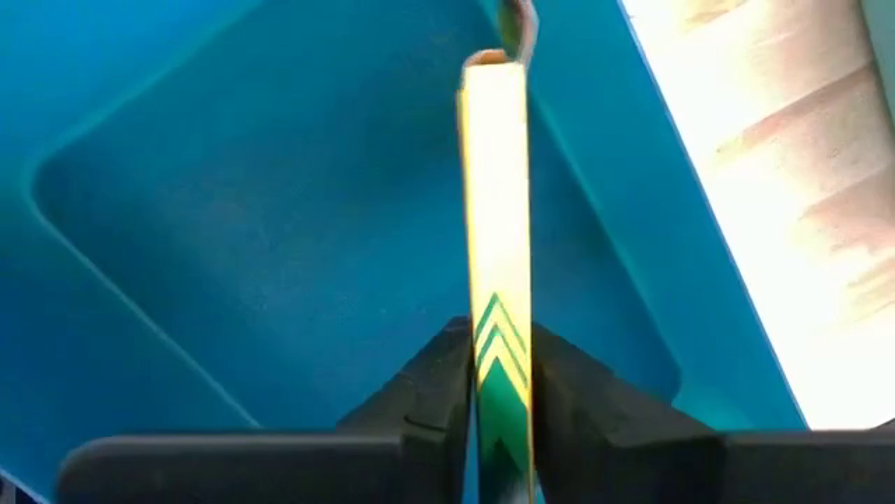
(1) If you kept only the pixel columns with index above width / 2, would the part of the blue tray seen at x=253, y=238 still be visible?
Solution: no
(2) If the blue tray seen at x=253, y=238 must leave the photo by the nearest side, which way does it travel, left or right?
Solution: left
